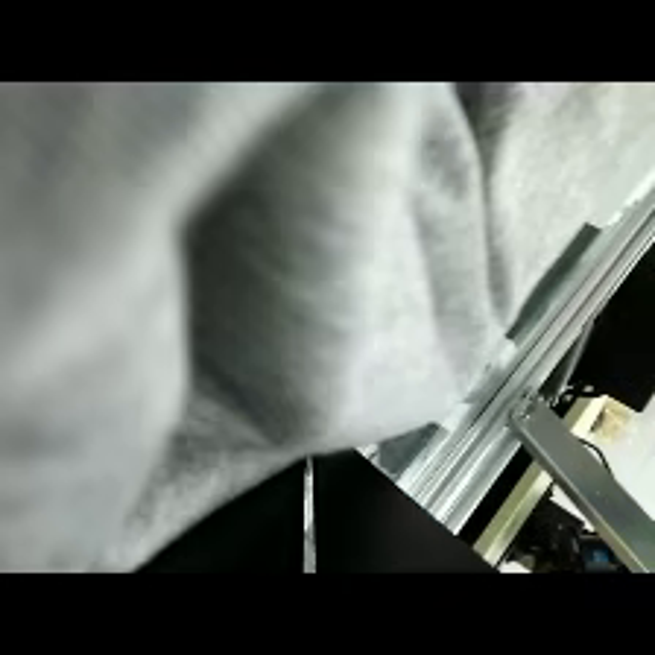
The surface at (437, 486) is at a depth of 0.51 m.
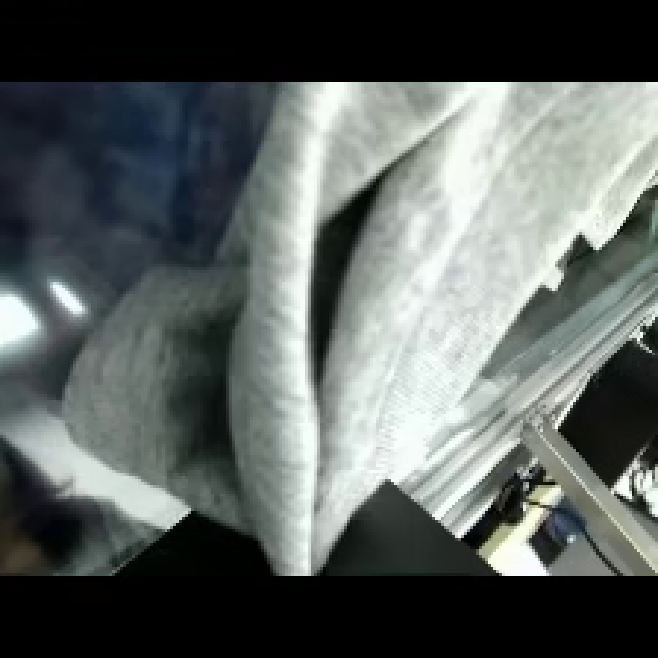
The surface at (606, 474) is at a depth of 0.67 m.
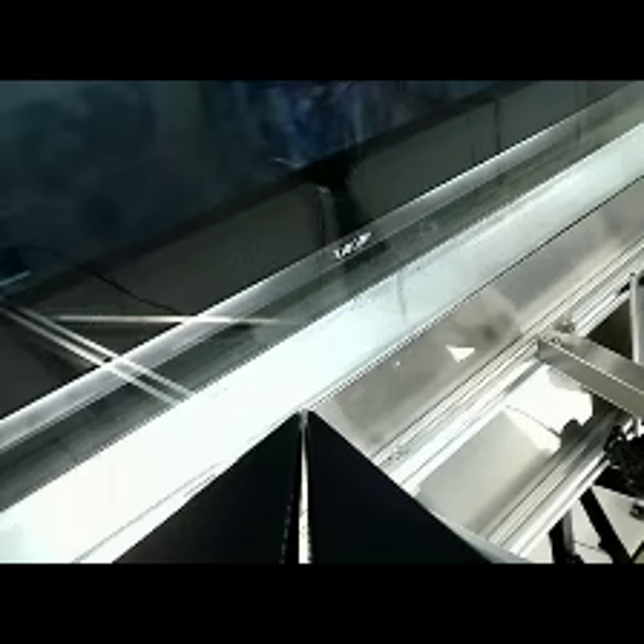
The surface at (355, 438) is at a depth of 0.38 m.
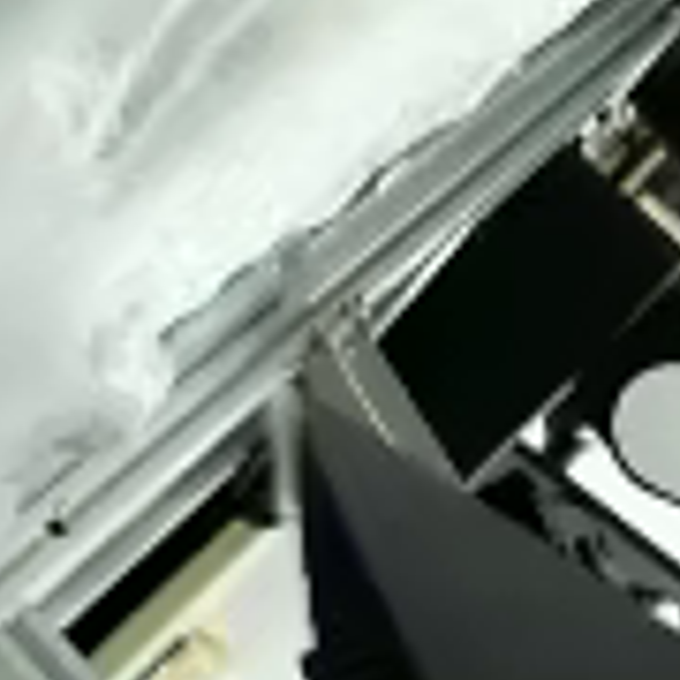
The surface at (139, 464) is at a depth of 0.56 m.
